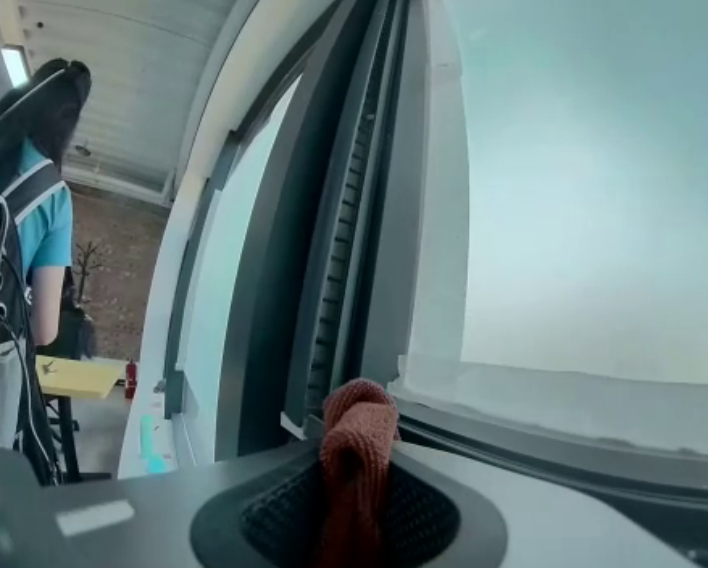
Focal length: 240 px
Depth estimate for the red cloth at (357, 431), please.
Roughly 0.072 metres.
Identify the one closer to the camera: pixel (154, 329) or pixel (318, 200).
Pixel (318, 200) is the nearer one.
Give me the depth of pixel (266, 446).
About 0.155 metres from the camera.
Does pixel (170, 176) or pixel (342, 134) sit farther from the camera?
Pixel (170, 176) is further.
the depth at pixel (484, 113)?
Its depth is about 0.199 metres.
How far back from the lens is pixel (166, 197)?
Estimated at 2.688 metres.
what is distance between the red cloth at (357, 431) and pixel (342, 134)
Somewhere around 0.220 metres.
